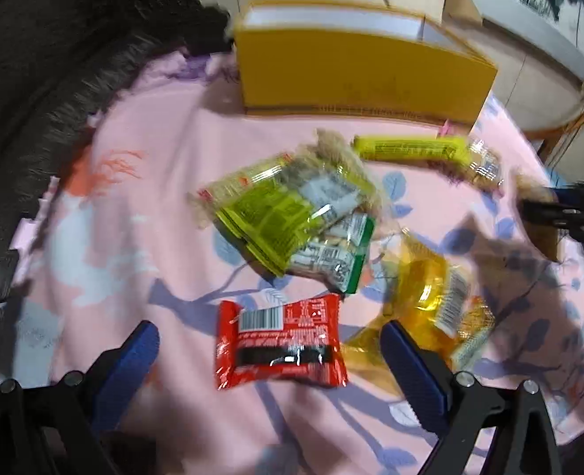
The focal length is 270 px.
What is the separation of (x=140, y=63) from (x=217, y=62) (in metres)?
0.148

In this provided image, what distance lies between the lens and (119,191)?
234mm

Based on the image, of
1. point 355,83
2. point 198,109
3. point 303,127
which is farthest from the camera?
point 198,109

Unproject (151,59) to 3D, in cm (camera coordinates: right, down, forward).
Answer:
(-29.9, -39.9, 44.6)

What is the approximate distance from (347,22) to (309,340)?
1.653 ft

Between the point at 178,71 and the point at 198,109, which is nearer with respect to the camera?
the point at 198,109

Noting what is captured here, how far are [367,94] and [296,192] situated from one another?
182 mm

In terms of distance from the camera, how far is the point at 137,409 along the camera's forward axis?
14.8 centimetres

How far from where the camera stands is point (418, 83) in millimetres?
264

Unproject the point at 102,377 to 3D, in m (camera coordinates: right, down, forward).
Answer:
(-0.057, 0.043, 0.060)

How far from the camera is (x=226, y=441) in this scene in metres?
0.130

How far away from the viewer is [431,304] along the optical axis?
15.6 cm

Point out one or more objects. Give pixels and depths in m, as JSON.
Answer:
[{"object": "open yellow box", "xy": [358, 78], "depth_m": 0.267}, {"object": "red snack pack", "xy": [278, 343], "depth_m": 0.164}, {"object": "orange pack", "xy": [433, 290], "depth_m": 0.162}, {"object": "pink flowered cloth", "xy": [128, 237], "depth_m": 0.211}, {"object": "green pack", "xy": [278, 215], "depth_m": 0.202}]

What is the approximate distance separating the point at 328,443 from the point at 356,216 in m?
0.174

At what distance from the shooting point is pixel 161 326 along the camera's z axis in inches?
6.67

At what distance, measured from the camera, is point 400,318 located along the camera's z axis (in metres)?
0.166

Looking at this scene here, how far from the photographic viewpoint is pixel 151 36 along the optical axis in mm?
391
